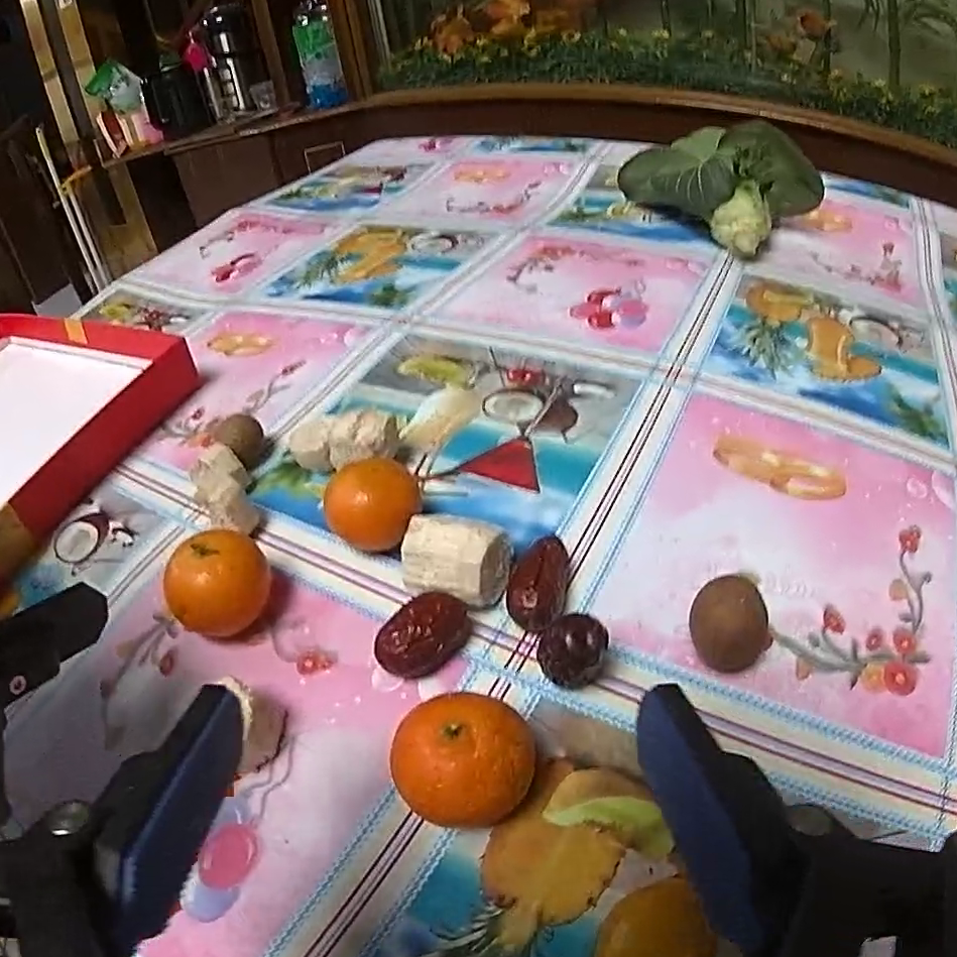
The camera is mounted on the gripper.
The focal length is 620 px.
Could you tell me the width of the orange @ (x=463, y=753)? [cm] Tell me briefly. About 3.2 centimetres.
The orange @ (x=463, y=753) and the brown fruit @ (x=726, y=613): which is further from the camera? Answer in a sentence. The brown fruit is the more distant one.
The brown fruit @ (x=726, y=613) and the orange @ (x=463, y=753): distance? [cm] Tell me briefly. Around 7.7 centimetres.
